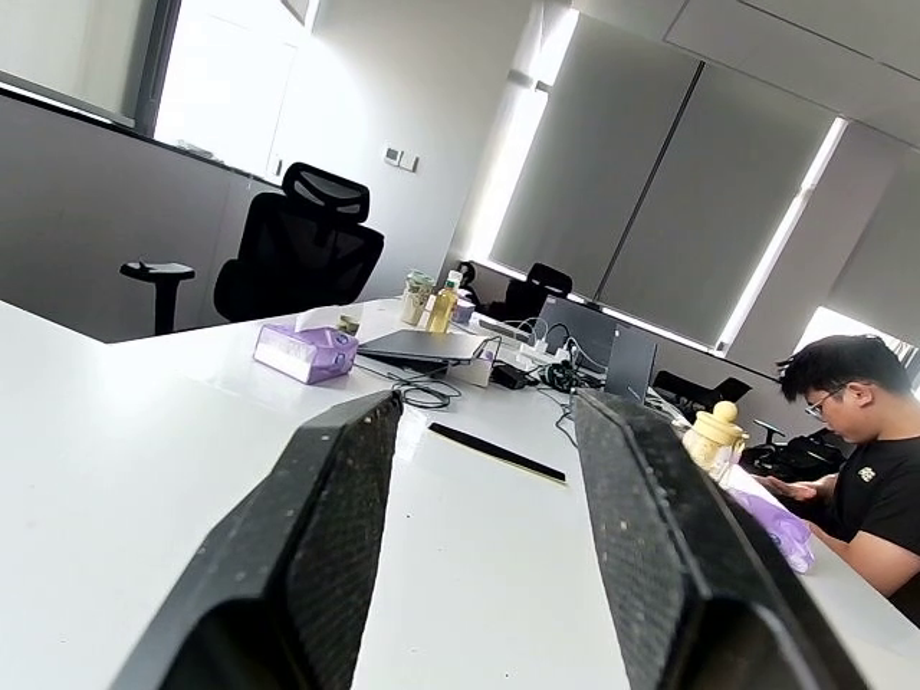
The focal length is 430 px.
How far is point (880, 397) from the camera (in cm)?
95.4
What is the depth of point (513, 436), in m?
0.735
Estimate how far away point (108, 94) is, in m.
1.333
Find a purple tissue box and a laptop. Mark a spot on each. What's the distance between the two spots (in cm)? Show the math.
Purple tissue box: pixel (314, 355), depth: about 61.7 cm
Laptop: pixel (634, 351), depth: about 91.2 cm
Difference in the image plane: about 56.2 cm
Depth difference = 91.2 - 61.7 = 29.5 cm
Straight-line distance = sqrt(difference in the image plane^2 + depth difference^2) = sqrt(56.2^2 + 29.5^2) = 63.5 cm
